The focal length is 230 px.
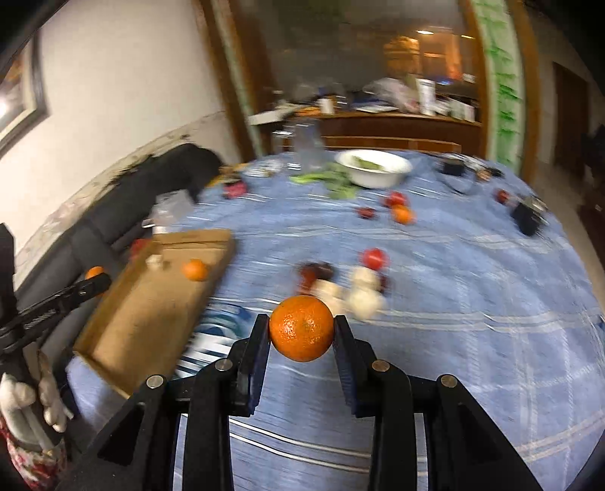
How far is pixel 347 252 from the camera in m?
0.333

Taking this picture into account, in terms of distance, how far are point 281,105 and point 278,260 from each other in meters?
1.241

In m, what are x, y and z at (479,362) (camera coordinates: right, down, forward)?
(0.186, 0.105, 0.168)

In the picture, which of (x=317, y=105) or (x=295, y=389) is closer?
(x=295, y=389)

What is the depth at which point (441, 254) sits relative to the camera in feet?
0.948

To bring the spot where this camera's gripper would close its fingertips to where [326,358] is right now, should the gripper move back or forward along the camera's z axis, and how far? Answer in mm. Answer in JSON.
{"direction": "forward", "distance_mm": 95}

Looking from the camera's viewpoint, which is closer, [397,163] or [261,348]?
[261,348]

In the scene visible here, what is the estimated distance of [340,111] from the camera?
94.1 cm

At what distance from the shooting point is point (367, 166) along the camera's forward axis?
0.464 m

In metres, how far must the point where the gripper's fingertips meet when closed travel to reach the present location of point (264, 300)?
0.178

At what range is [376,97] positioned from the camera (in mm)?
904

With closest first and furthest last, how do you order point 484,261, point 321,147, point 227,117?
point 484,261 → point 321,147 → point 227,117

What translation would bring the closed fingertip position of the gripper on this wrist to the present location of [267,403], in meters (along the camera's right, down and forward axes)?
(-0.032, 0.103, 0.066)

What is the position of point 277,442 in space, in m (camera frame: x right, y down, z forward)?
(-0.020, 0.166, 0.164)

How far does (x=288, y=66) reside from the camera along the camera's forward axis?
1019mm

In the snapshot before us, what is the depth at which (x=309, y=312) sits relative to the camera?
113 millimetres

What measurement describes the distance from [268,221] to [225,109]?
1.324 metres

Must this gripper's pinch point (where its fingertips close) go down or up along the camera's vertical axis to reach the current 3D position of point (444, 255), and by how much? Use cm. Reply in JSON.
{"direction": "up", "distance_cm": 4.5}

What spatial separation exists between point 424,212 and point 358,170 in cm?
15.2

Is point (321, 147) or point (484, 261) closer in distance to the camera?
point (484, 261)

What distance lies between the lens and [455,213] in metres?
0.347

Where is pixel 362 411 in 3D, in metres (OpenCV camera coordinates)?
(0.022, 0.052, 0.066)

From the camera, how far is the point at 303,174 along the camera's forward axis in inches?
22.01

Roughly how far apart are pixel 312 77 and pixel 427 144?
0.744m

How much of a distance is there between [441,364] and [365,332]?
0.092 meters

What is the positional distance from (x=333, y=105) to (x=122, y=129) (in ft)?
4.082

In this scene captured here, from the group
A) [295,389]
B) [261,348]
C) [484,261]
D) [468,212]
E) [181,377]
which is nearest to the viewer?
[261,348]
